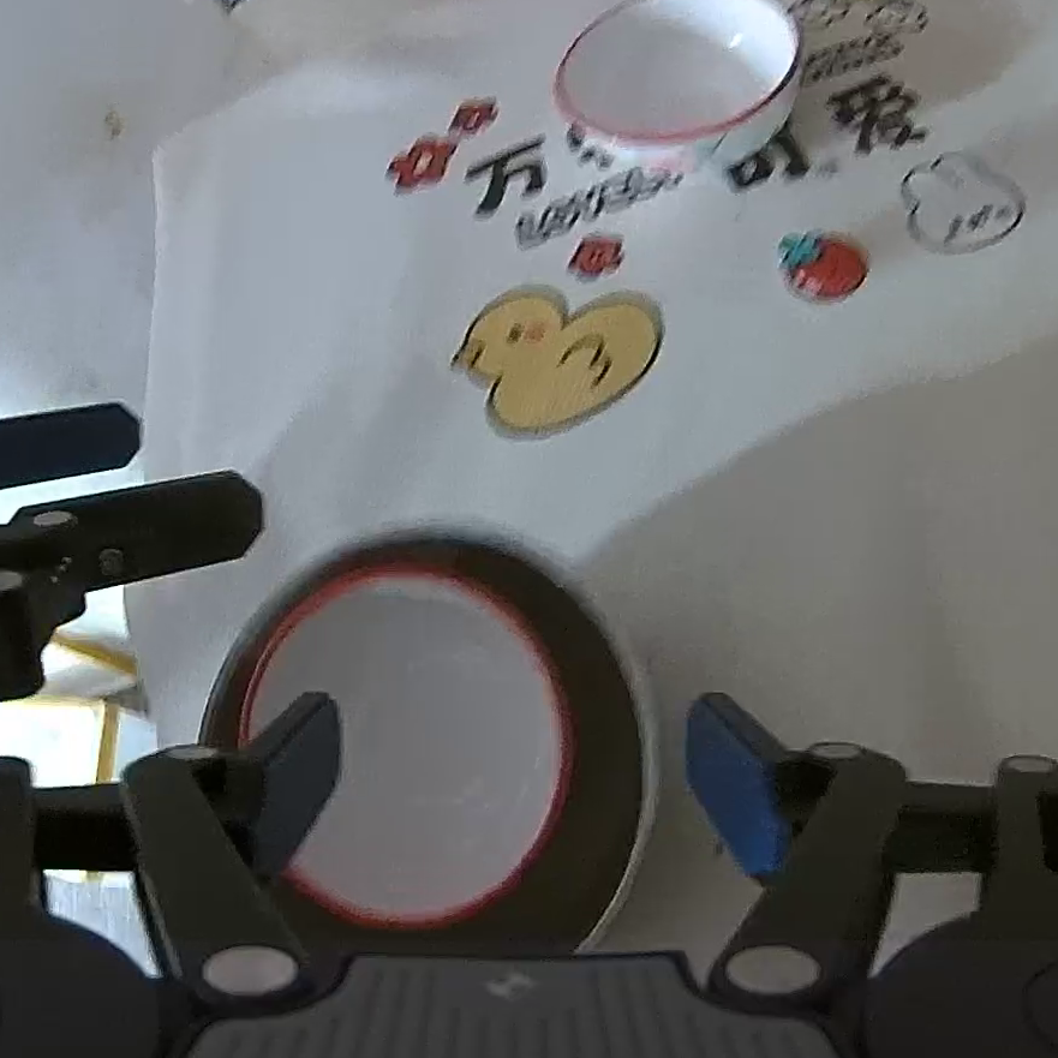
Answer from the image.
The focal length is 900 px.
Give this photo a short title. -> Gripper Above Red-Rimmed Bowls
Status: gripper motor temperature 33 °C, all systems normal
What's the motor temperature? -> 33 °C
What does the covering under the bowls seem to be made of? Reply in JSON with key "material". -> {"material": "fabric"}
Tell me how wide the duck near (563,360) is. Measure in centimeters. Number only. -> 6.3
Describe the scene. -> A gripper with blue-padded fingers is held over a white cloth printed with cartoons and Chinese characters. Beneath it, a white bowl with a red rim sits in or on a larger dark round dish, and another red-rimmed white bowl stands farther away. Part of another black gripper is visible at the left.
